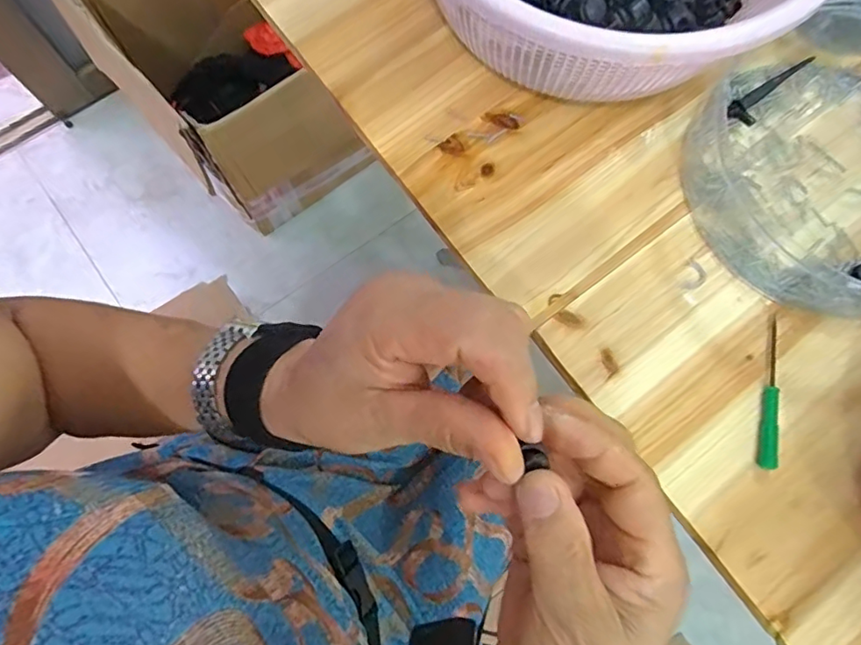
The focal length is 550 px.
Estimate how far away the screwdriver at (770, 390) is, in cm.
33.8
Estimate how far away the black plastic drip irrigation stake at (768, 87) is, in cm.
38.8
